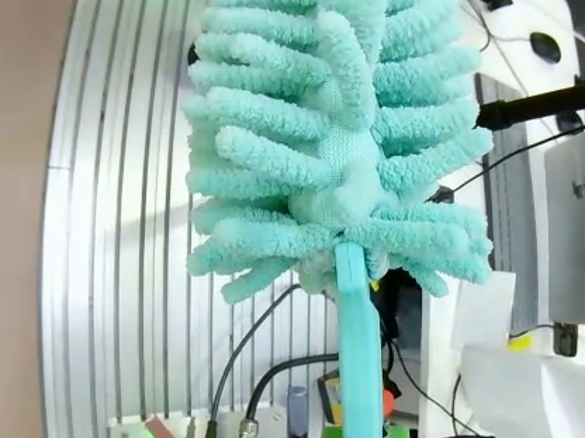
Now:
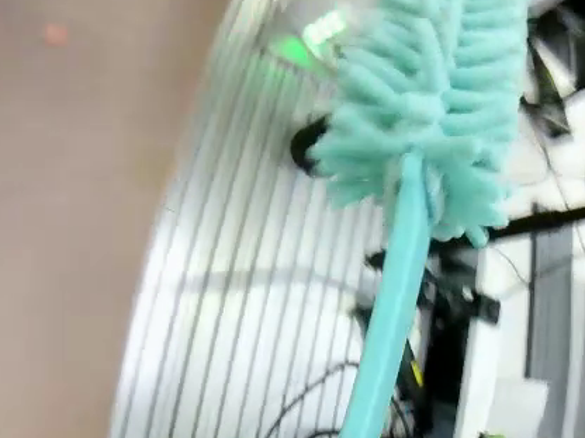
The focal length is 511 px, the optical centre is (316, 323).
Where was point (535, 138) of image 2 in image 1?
[469, 6]
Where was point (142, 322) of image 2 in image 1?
[60, 298]
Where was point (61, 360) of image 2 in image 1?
out of view
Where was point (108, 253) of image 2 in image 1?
out of view
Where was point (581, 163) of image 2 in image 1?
[522, 23]
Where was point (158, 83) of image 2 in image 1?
[6, 42]
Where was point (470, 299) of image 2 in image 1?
hidden
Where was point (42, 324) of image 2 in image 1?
out of view
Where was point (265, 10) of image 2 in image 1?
out of view
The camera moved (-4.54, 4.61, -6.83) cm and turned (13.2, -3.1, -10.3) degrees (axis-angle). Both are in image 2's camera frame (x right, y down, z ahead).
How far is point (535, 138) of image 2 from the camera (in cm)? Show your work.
Match in image 1: (469, 6)
Lens distortion: too large to triangulate
Estimated depth: about 91.3 cm
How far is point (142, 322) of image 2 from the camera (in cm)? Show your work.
Match in image 1: (60, 298)
Lens distortion: too large to triangulate
Estimated depth: about 59.9 cm
